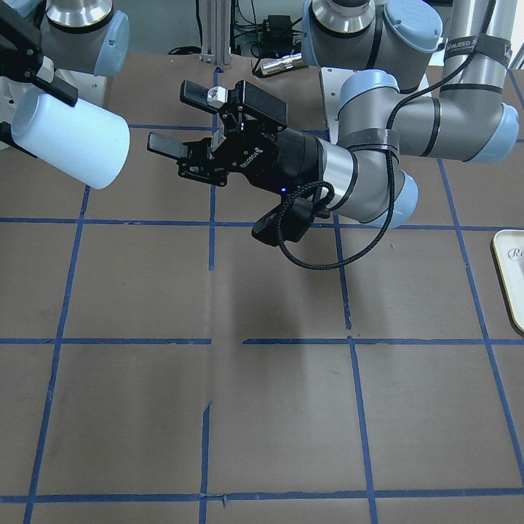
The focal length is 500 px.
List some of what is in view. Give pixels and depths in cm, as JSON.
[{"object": "silver aluminium frame post", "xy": [216, 25], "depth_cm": 111.1}]
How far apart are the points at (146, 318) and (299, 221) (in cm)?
43.8
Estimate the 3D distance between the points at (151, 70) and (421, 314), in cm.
80.4
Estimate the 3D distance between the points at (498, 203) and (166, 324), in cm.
70.9
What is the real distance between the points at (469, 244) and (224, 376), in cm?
53.7
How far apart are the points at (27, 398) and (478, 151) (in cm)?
74.8
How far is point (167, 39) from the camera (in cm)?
226.6
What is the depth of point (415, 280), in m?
0.930
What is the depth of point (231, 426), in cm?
78.3
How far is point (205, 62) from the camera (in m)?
1.176
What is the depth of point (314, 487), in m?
0.745
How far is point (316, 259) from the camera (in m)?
0.940
